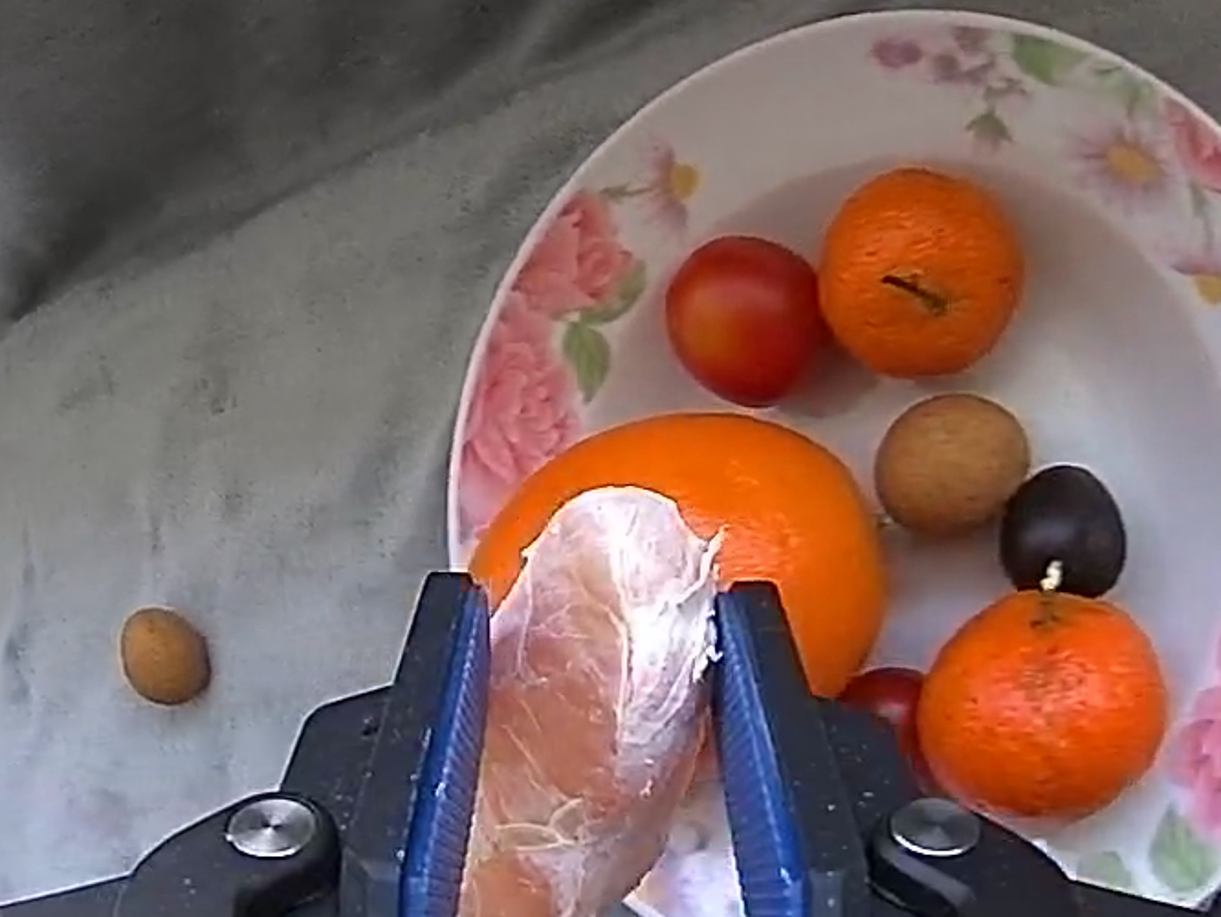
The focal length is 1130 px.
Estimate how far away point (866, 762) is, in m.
0.094
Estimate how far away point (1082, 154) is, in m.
0.181
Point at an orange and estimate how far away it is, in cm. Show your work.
Location: (919, 250)
Opposite edges: (900, 376), (941, 173)
Span in the image = sqrt((941 - 900)**2 + (376 - 173)**2) = 207 px
Actual span ~ 3.6 cm
Distance from the camera = focal length * actual span / span in the image = 1130 * 3.6 / 207 = 19.7 cm
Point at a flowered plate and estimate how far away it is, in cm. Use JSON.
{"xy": [1183, 349], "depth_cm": 17.3}
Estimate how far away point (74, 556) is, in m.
0.364
